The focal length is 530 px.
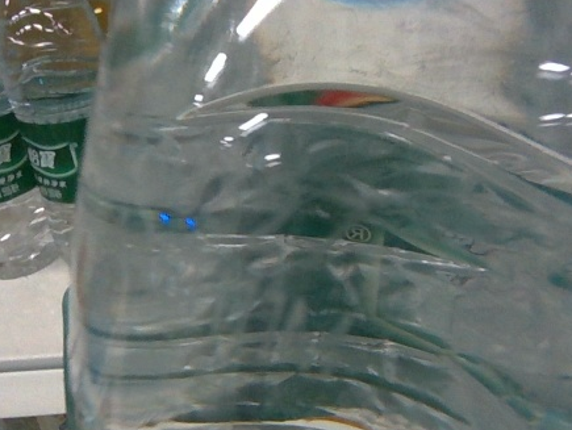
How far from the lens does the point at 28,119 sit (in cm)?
30.3

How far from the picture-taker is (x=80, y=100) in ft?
0.983

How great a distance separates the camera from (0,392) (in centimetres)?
29.4

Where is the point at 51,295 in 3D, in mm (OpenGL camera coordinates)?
(-160, -55, -348)

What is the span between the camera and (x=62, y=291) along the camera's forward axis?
35.0 centimetres

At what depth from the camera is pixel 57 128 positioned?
30.2 cm

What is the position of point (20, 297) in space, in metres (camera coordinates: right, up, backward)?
(-0.181, -0.057, -0.347)

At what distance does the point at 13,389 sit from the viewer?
0.294m

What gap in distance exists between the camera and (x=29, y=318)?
1.075 feet

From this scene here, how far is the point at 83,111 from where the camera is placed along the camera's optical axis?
0.302 metres

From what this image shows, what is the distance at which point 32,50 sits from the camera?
0.945 ft
